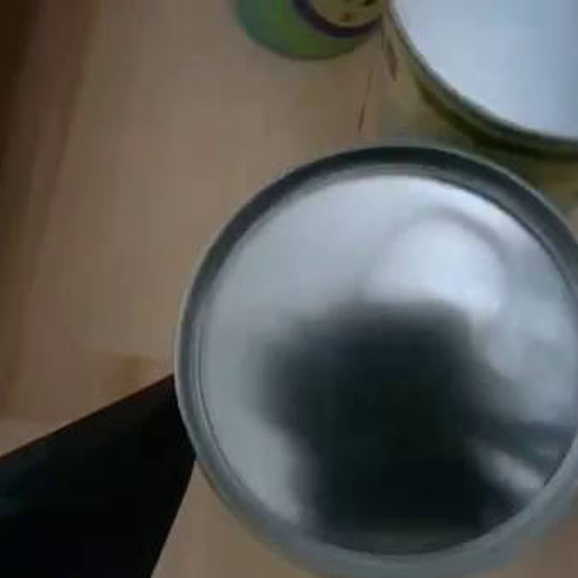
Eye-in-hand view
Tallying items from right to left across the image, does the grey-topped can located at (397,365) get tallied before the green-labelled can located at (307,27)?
yes
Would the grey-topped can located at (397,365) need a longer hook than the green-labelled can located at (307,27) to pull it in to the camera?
no
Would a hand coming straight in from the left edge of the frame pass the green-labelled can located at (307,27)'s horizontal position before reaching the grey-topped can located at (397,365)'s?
yes
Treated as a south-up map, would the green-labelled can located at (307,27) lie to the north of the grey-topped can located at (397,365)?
no
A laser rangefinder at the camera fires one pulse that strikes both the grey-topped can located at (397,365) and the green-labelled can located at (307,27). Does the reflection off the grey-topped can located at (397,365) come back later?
no
